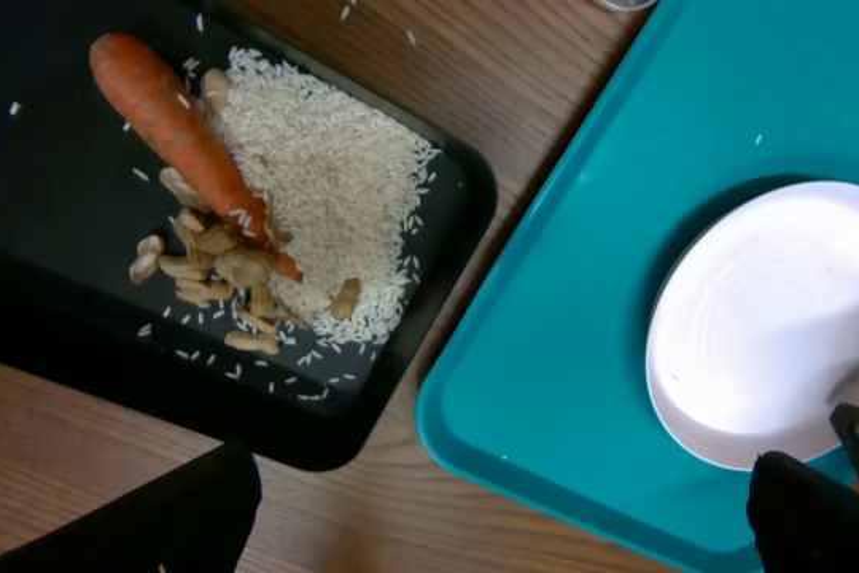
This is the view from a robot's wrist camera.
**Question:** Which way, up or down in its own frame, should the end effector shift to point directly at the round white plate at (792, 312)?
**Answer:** down

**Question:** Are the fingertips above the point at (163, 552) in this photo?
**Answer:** yes

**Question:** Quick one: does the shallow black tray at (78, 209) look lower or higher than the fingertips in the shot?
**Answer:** higher

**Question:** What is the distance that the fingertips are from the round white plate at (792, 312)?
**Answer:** around 29.3 centimeters

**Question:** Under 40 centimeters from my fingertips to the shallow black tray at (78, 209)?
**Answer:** yes

